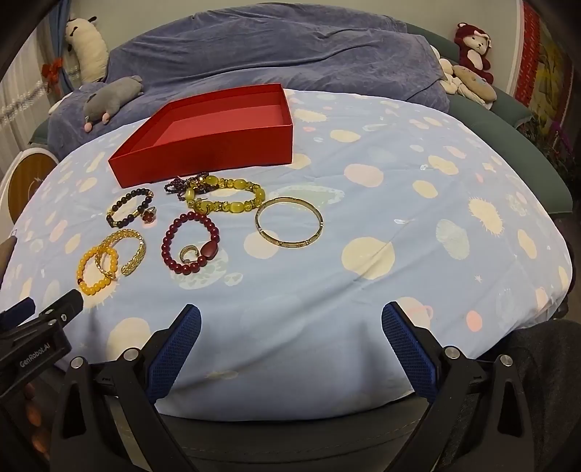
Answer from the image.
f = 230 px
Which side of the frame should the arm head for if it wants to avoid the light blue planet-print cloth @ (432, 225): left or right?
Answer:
left
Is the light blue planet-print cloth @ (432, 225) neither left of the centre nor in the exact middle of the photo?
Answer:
yes
